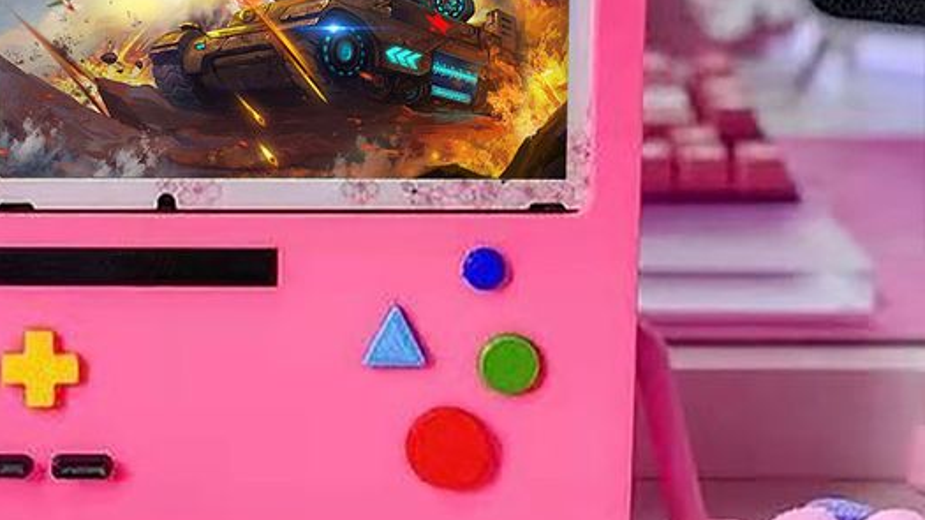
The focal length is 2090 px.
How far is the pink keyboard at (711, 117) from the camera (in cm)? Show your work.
Edges: (642, 182), (796, 183)
Real span ≈ 6.2 cm
Span in the image = √((796 - 642)² + (183 - 182)²) = 154 px
Depth = focal length · real span / span in the image = 2090 · 6.2 / 154 = 84.1 cm
